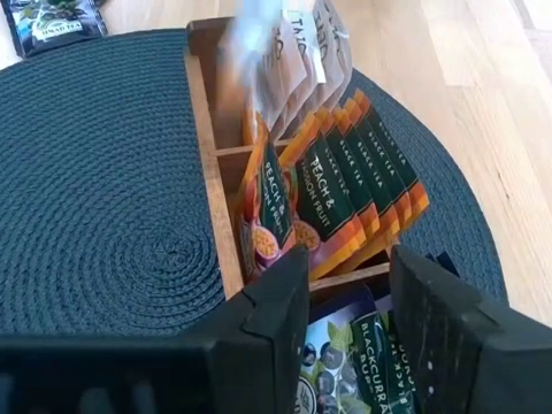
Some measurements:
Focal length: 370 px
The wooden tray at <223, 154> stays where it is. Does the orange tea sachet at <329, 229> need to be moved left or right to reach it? left
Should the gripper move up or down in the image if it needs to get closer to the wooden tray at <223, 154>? up
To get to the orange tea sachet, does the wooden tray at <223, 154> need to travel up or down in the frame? down
